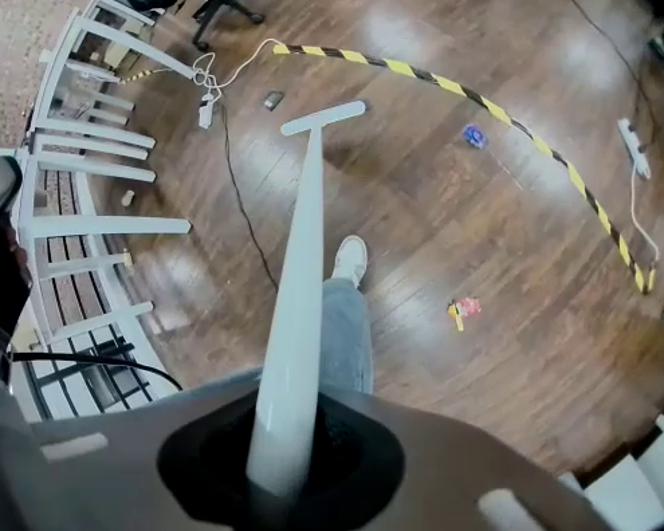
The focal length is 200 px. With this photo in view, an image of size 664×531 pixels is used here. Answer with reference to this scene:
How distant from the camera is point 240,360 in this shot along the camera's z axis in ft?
2.885

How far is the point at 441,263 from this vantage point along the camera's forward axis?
2.027 ft

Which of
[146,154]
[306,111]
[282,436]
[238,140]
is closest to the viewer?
[282,436]

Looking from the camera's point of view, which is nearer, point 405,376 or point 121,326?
point 405,376

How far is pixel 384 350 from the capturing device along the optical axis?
69.2 centimetres

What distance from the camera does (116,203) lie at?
1110mm

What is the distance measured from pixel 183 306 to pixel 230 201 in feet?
2.265

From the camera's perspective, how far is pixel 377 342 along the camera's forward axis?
69.6 cm

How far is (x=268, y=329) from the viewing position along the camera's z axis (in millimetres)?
809

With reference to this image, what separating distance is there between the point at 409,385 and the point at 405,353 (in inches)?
5.42

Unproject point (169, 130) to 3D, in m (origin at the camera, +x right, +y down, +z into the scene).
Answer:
(-0.922, -0.845, 0.854)

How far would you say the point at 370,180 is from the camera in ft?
2.116

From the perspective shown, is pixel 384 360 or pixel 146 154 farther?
pixel 146 154

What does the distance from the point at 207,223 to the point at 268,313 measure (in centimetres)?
52.4

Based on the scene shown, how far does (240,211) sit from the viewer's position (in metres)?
0.782

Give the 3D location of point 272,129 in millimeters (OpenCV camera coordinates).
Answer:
(-212, -546, 704)

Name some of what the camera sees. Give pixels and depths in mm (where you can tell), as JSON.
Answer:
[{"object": "pale broom handle", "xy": [297, 262]}, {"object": "pink-and-yellow scrap", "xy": [462, 309], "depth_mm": 613}]

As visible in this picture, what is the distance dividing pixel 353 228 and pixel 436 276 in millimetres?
306
